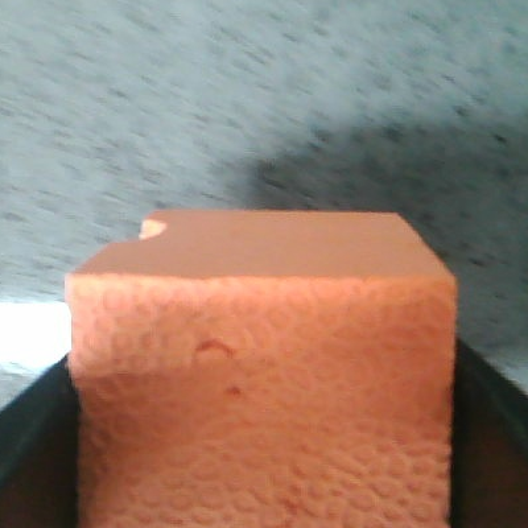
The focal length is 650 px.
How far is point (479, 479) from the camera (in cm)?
8.7
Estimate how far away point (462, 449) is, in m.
0.093
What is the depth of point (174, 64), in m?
0.188
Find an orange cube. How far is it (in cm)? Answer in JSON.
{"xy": [260, 359], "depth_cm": 9.8}
